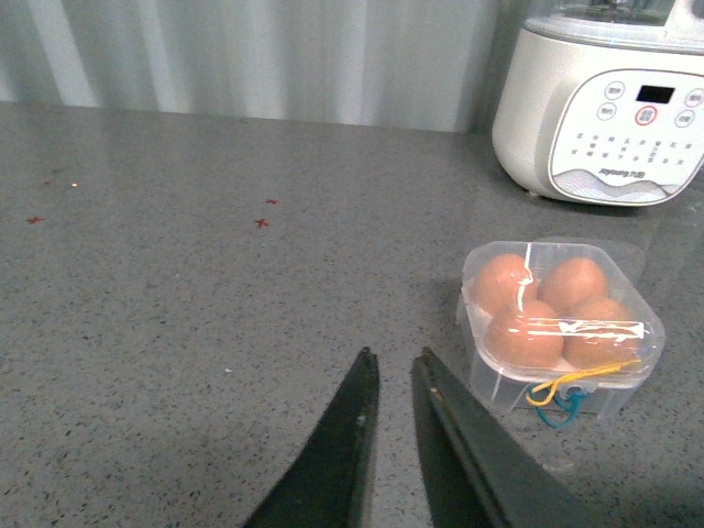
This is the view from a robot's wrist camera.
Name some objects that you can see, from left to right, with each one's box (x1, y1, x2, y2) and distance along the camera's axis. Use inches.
clear plastic container: [458, 242, 666, 418], 9.7 in
brown egg: [472, 253, 538, 316], 11.2 in
brown egg: [486, 300, 563, 369], 9.6 in
brown egg: [538, 257, 608, 312], 11.1 in
brown egg: [563, 297, 641, 369], 9.3 in

